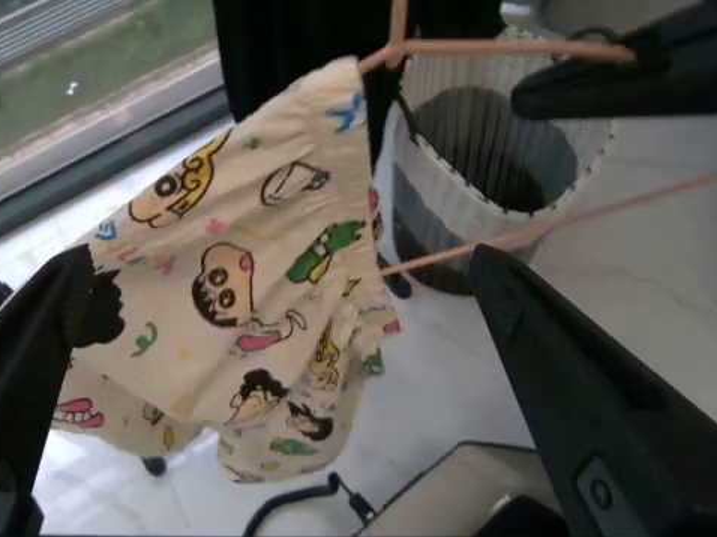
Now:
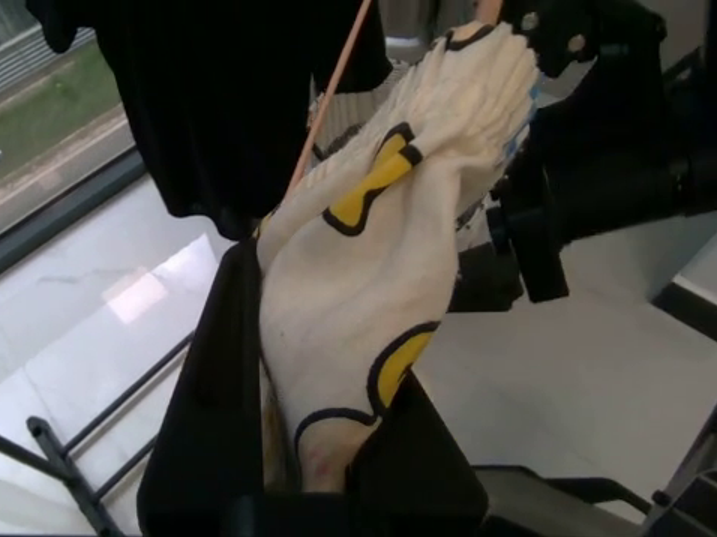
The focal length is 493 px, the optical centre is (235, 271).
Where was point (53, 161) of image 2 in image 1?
[126, 98]
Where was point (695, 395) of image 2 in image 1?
out of view
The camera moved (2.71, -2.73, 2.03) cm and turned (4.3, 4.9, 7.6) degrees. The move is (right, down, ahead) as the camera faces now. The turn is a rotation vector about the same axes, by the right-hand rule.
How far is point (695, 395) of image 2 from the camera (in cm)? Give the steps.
Same point in image 1: out of view, so can't triangulate
Depth by eye ≈ 103.3 cm
